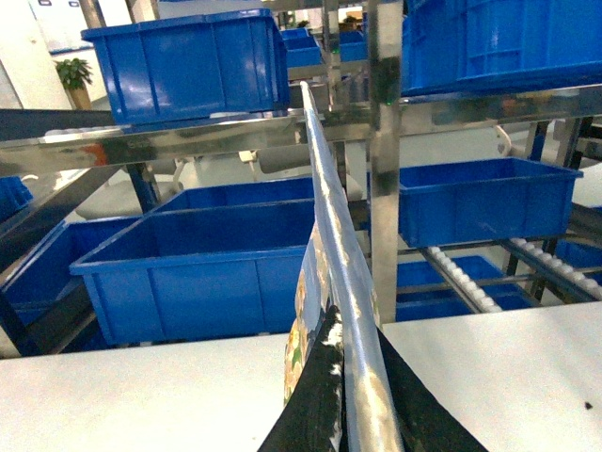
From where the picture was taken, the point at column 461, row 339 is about 583 millimetres away.
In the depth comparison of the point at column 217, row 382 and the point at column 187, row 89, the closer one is the point at column 217, row 382.
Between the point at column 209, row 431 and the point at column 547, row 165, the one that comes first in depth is the point at column 209, row 431.
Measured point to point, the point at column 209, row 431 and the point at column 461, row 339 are 386 millimetres apart.
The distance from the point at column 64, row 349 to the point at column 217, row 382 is 420 millimetres.
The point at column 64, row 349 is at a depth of 765 millimetres.
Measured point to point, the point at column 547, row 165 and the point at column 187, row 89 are 979 millimetres apart.
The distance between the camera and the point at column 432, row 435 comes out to 60 millimetres.
